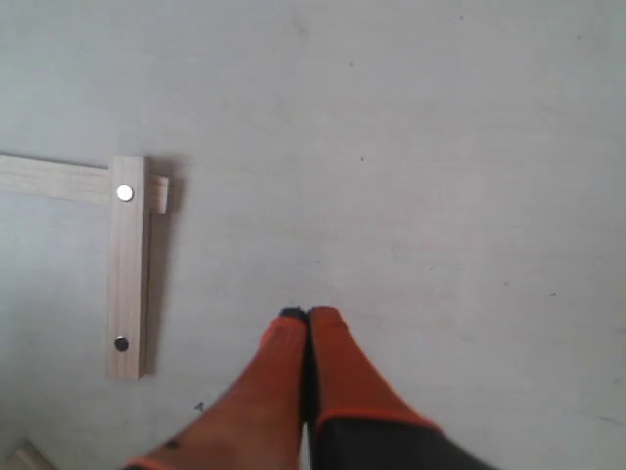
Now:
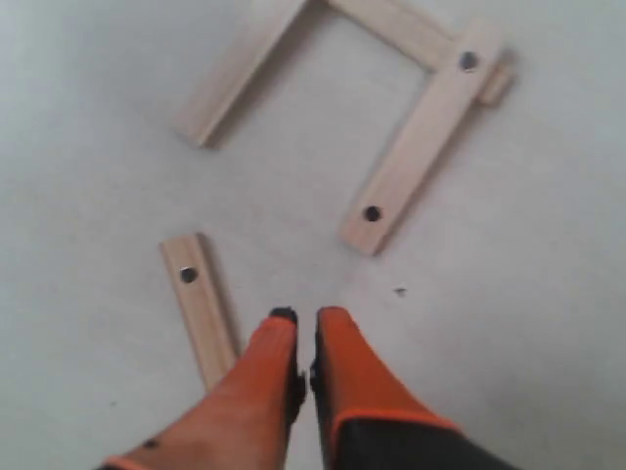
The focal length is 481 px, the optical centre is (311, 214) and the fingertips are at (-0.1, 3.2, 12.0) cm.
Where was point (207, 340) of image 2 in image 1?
out of view
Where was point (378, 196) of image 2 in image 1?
[117, 327]
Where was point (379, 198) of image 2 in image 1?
[118, 328]
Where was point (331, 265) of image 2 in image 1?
[120, 402]
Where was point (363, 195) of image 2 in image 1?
[106, 333]
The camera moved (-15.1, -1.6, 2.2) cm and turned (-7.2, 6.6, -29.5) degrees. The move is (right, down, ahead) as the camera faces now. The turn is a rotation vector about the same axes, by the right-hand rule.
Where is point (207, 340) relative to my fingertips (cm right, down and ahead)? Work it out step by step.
Match in image 1: out of view, so can't triangulate
Depth by eye ~ 21.7 cm
Right of the camera = (x - centre x) * depth / focal length = (207 - 311) * 21.7 / 481 = -4.7 cm
Down from the camera = (y - centre y) * depth / focal length = (340 - 214) * 21.7 / 481 = 5.7 cm
From the fingertips = (right, down, depth) - fingertips = (-4.7, 5.7, 21.7) - (-0.1, 3.2, 12.0) = (-4.6, 2.5, 9.7) cm
Between the fingers? no
